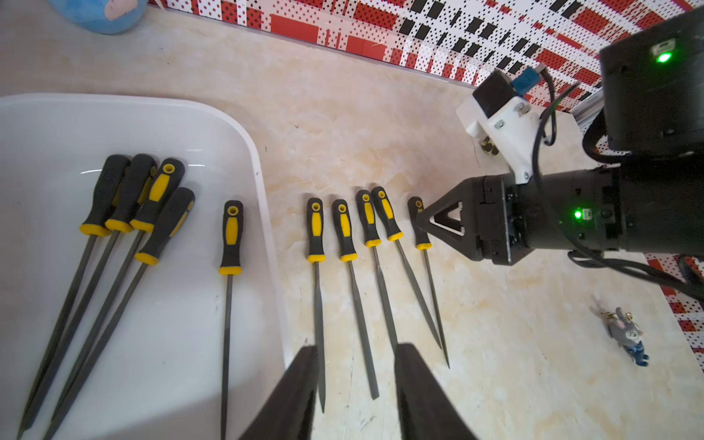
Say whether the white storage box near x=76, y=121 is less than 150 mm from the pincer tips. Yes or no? no
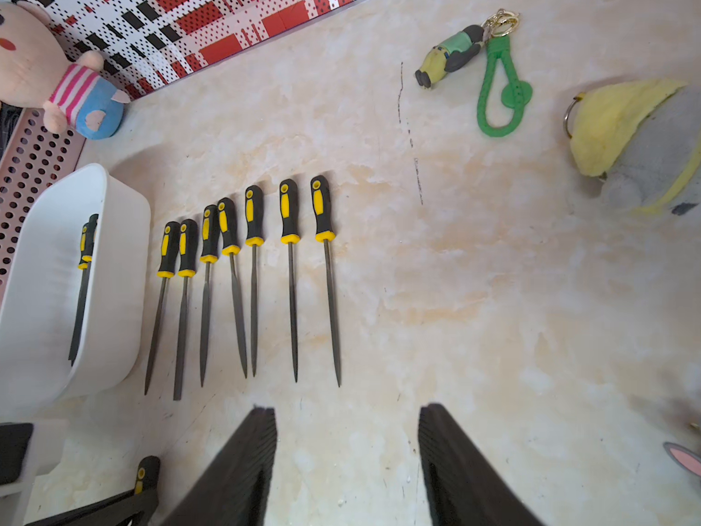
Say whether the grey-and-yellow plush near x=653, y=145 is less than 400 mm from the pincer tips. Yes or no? yes
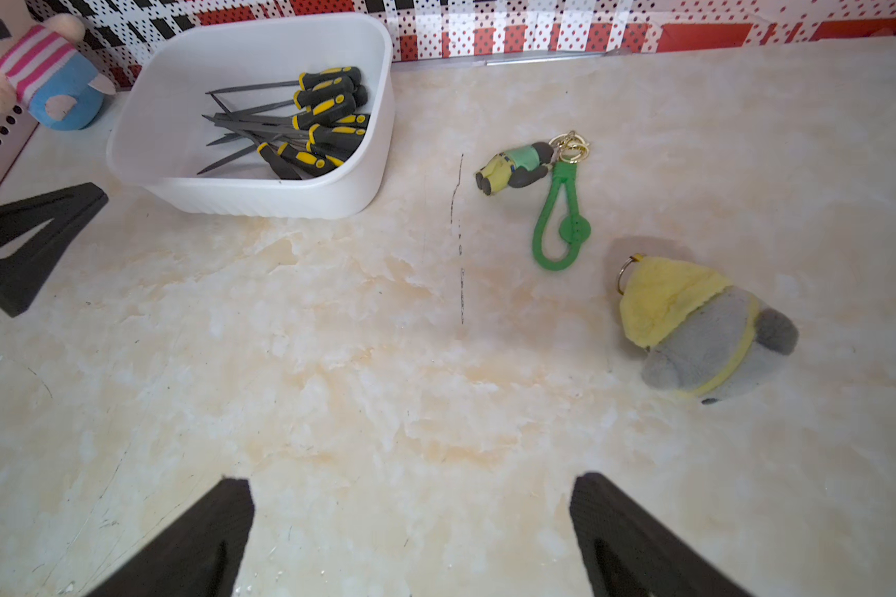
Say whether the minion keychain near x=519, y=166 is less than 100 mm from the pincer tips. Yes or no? no
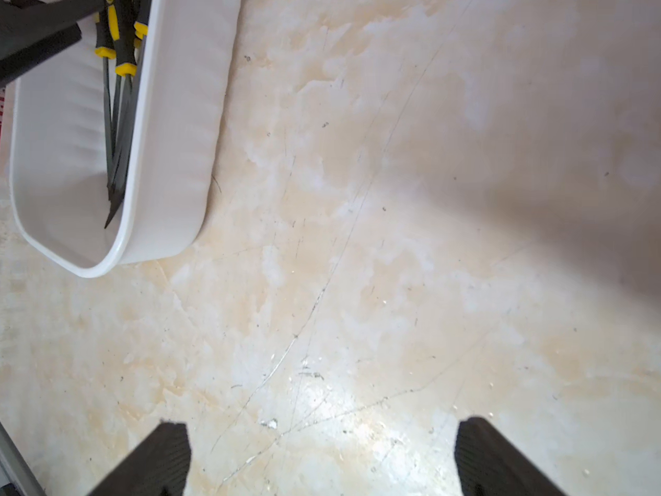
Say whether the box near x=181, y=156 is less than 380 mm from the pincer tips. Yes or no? yes
